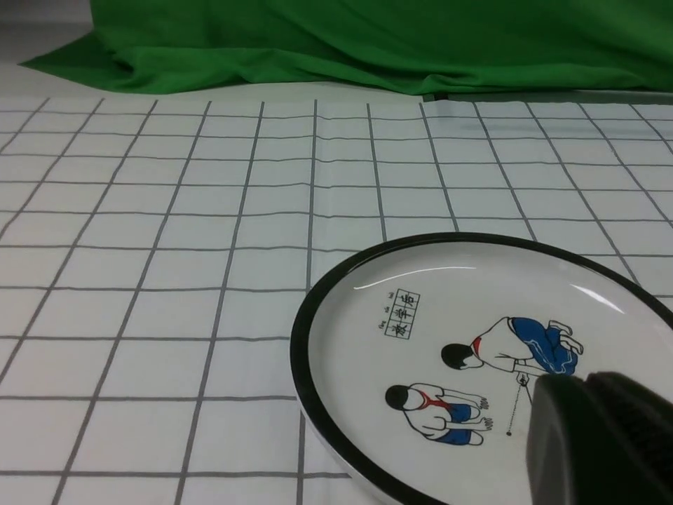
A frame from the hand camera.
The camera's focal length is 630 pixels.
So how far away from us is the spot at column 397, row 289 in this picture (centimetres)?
35.7
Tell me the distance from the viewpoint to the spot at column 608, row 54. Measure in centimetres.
61.8
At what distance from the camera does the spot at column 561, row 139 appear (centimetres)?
54.3
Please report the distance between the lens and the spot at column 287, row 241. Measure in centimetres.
41.4
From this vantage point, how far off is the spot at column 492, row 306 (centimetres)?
34.8
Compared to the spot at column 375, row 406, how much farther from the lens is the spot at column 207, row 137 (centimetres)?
25.5
